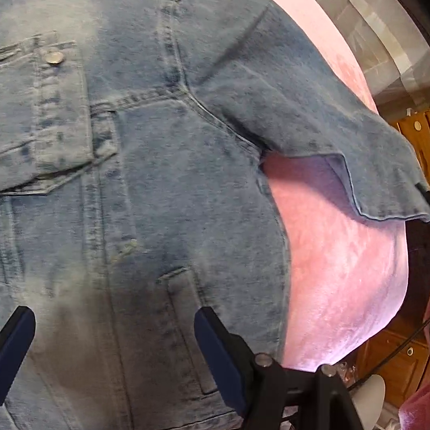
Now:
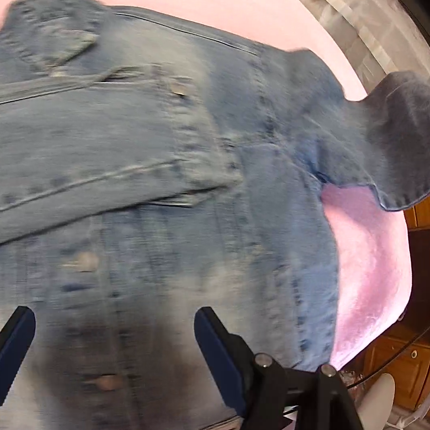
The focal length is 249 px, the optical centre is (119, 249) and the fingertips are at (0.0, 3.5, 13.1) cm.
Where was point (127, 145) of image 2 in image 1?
out of view
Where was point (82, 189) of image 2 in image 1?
out of view
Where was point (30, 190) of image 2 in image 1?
out of view
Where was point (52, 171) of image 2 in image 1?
out of view
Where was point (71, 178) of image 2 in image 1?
out of view
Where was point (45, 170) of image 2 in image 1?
out of view
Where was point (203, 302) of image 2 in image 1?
[55, 306]
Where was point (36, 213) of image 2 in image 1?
out of view
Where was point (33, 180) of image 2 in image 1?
out of view
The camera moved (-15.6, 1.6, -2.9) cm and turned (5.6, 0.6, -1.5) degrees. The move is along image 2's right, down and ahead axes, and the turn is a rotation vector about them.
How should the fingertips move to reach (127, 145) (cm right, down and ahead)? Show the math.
In image 1: out of view, so can't triangulate
Estimated depth ≈ 21.3 cm
Right of the camera ≈ 0.7 cm
Down from the camera ≈ -9.5 cm
Offset = (right, down, depth) - fingertips = (0.7, -9.5, 21.3) - (0.0, 3.5, 13.1) = (0.7, -13.0, 8.2) cm
Between the fingers? no
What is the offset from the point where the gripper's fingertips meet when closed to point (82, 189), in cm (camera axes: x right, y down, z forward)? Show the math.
In image 1: out of view, so can't triangulate
Estimated depth ≈ 21.1 cm
Right of the camera ≈ -3.3 cm
Down from the camera ≈ -5.3 cm
Offset = (right, down, depth) - fingertips = (-3.3, -5.3, 21.1) - (0.0, 3.5, 13.1) = (-3.3, -8.8, 8.0) cm
Between the fingers? no
